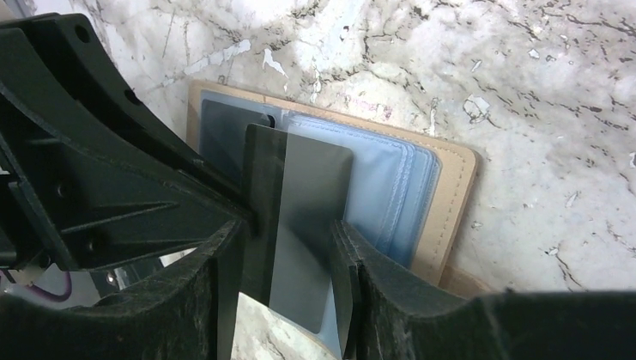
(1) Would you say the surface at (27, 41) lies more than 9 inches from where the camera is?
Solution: No
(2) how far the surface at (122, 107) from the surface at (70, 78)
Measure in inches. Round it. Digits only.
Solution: 1
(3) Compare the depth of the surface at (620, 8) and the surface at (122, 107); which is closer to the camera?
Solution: surface at (620, 8)
